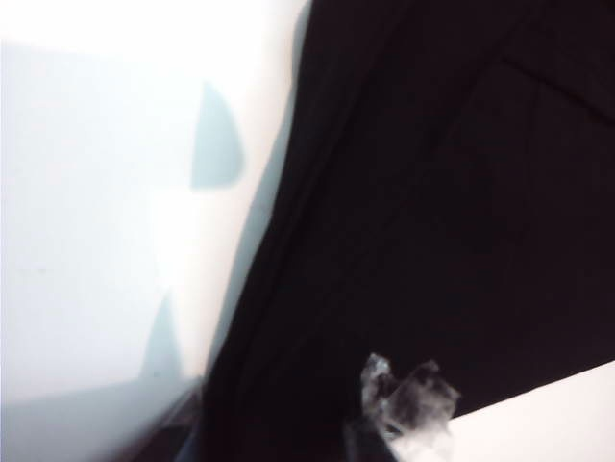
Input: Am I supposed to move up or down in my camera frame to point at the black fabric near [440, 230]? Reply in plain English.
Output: Camera frame says up.
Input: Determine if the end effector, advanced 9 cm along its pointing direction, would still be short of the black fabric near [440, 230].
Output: No.
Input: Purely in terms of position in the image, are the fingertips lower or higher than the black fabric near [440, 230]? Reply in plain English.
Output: In the image, the fingertips appear lower than the black fabric near [440, 230].
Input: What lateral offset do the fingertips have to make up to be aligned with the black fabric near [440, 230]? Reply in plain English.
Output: Probably 4.8 cm right.
